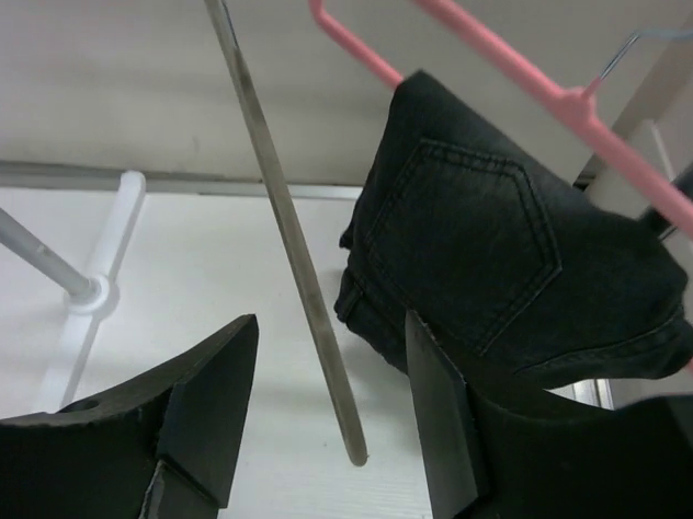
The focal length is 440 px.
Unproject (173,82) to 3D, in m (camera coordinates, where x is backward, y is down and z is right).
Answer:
(-0.501, -0.205, -0.200)

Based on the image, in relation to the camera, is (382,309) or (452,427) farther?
(382,309)

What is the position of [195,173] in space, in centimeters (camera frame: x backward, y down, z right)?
(-64.4, -12.8, -22.4)

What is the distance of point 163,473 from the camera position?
74 millimetres

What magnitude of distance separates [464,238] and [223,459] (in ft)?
0.62

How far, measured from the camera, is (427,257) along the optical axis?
11.13 inches

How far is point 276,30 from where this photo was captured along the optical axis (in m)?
0.43

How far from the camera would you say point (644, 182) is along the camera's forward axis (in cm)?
19.0

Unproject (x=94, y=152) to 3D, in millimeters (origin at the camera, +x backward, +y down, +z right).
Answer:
(-620, -154, -362)

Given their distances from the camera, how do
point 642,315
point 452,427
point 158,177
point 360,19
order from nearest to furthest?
1. point 452,427
2. point 642,315
3. point 360,19
4. point 158,177

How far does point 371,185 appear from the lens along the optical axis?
306 millimetres

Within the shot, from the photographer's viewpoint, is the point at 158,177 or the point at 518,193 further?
the point at 158,177

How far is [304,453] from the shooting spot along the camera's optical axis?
469 millimetres

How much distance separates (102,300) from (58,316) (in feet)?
0.23

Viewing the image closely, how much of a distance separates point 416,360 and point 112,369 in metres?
0.49

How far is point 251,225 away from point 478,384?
0.54 metres

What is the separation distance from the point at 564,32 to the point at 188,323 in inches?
20.41

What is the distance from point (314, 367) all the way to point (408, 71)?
1.145 ft

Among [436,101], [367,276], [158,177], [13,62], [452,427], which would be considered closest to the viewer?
[452,427]

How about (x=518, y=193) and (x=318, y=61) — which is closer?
(x=518, y=193)

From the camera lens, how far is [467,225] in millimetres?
249

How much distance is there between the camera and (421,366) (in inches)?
4.76

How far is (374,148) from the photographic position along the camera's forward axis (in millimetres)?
580
